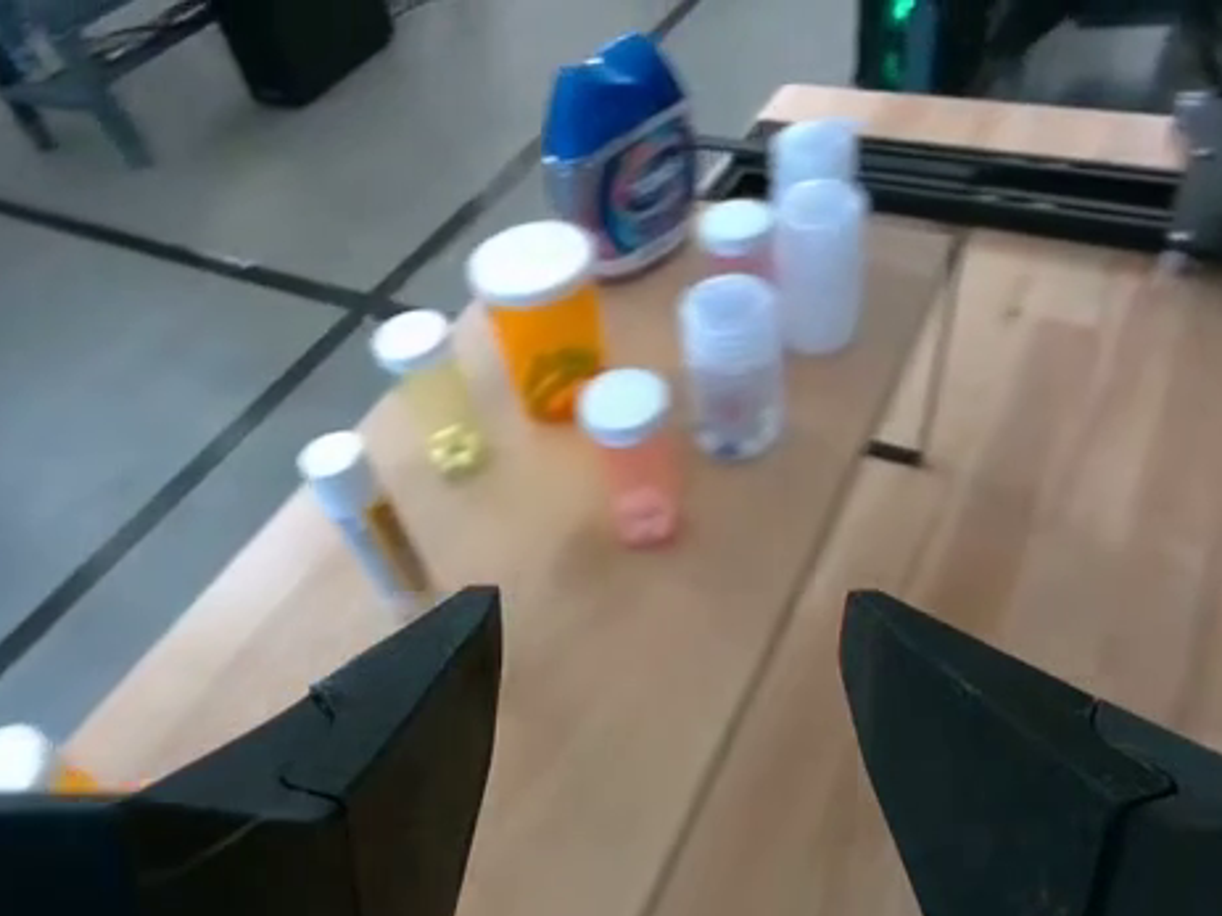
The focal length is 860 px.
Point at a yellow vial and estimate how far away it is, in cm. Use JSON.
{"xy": [413, 339], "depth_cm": 29.7}
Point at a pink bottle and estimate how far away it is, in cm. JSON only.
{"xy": [624, 397], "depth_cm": 26.0}
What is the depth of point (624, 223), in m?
0.374
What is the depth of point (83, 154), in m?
3.054
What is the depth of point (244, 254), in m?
2.417
